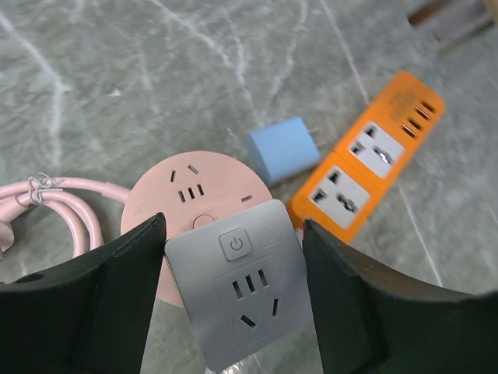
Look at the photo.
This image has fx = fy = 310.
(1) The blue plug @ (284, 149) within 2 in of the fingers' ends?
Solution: no
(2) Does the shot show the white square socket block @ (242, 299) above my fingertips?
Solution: No.
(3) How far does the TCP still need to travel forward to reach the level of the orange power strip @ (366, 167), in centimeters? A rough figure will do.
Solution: About 7 cm, forward only.
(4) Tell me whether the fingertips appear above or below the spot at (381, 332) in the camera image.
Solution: In the camera image, the fingertips are above the spot at (381, 332).
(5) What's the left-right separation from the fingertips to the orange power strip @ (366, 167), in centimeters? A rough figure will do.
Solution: It comes to 9 cm to the right.
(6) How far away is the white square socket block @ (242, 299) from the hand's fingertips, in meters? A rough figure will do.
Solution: 0.04 m, roughly.
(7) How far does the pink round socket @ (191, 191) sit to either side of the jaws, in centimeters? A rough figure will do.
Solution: 3 cm to the left.
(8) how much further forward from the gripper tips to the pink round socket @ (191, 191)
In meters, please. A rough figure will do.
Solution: Approx. 0.04 m.
